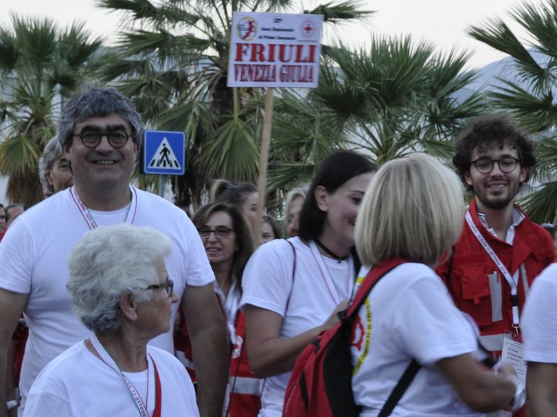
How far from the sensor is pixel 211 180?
16.6 meters

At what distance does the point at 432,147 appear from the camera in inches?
542

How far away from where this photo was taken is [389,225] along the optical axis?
306cm

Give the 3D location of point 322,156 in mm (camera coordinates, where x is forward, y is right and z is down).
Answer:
(14252, 608, -713)

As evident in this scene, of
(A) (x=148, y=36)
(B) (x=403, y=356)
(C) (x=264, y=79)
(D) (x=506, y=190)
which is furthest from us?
(A) (x=148, y=36)

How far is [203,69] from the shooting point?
1823 cm

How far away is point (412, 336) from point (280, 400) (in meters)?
1.31

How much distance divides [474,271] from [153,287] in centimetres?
172

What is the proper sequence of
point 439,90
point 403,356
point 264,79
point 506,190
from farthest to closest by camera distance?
point 439,90 > point 264,79 > point 506,190 > point 403,356

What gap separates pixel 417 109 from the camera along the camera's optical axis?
1410 cm

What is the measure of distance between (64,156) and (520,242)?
1944 millimetres

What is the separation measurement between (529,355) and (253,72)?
4599 mm

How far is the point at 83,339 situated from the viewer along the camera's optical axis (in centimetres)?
356

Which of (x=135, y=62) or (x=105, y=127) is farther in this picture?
(x=135, y=62)

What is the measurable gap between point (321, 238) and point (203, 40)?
14.2 metres

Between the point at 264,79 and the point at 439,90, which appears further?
the point at 439,90

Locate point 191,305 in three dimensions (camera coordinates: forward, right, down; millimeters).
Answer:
(3865, -323, 363)

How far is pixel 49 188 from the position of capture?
5.74 metres

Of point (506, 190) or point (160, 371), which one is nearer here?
point (160, 371)

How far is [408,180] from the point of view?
10.2 ft

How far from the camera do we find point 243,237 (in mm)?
5777

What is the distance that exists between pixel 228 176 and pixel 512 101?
18.9ft

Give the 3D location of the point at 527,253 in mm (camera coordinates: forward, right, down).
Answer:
(4386, 1068, 192)
